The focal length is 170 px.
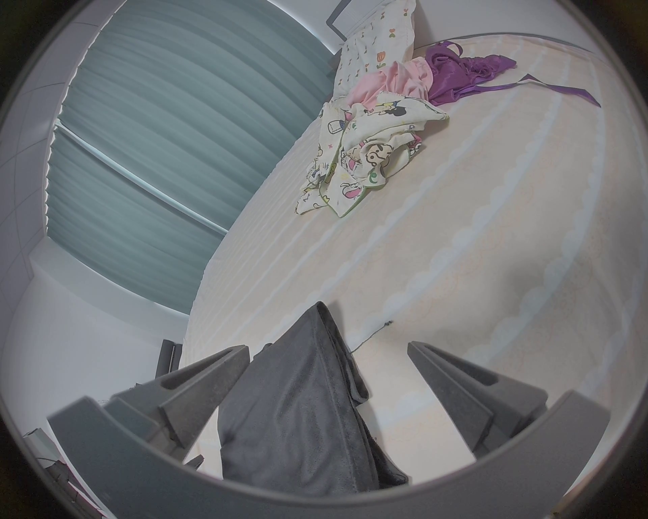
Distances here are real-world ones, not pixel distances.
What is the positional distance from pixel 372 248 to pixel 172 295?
261.9 centimetres

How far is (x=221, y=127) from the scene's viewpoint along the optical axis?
102.4 cm

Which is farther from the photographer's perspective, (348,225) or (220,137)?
(220,137)

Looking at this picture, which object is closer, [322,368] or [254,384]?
[322,368]

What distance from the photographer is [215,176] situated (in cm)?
123.7

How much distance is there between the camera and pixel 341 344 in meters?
0.168

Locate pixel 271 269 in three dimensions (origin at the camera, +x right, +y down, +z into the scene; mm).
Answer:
(-110, 19, 363)

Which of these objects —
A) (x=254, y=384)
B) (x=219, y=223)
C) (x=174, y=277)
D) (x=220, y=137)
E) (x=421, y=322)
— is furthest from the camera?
(x=174, y=277)

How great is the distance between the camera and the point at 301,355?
0.166 metres

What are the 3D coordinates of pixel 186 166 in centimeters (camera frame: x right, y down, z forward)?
(-112.5, -77.1, 110.2)

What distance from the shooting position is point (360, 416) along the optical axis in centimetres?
12.0

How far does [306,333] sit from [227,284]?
1.715 ft

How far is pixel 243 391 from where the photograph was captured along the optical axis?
0.209m

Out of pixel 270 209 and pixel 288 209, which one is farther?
pixel 270 209

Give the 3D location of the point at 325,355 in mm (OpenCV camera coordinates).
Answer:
(2, 91, 155)

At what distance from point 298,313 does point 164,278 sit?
232.9 cm

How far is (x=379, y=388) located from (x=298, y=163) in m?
0.734

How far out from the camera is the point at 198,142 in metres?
1.028

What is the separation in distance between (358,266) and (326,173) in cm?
19.7

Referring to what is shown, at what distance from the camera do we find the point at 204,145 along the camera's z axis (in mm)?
1058

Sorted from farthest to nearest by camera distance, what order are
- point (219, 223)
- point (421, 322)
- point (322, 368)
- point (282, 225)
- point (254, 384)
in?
point (219, 223) > point (282, 225) > point (254, 384) > point (322, 368) > point (421, 322)

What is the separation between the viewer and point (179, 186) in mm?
1169

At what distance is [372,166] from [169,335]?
2767 mm
